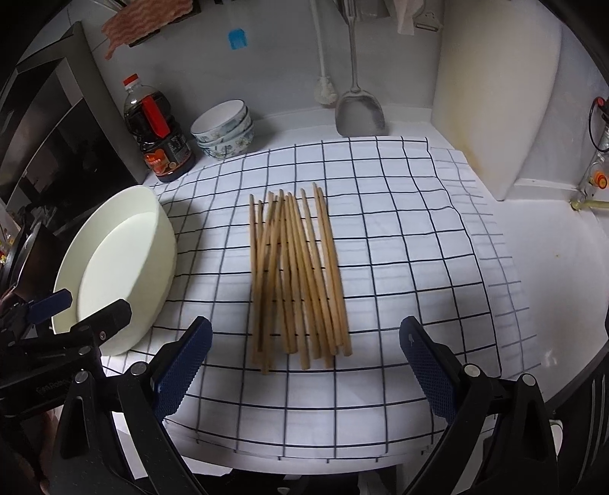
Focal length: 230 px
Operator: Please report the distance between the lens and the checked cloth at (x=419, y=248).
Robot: It's 10.5in away.
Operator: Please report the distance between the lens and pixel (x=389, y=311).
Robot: It's 9.2in away.
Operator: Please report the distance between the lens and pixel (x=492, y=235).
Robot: It's 10.2in away.
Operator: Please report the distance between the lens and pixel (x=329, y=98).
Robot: It's 15.5in away.
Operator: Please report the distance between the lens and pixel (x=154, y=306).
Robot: It's 9.6in away.
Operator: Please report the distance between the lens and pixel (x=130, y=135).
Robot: It's 15.8in away.
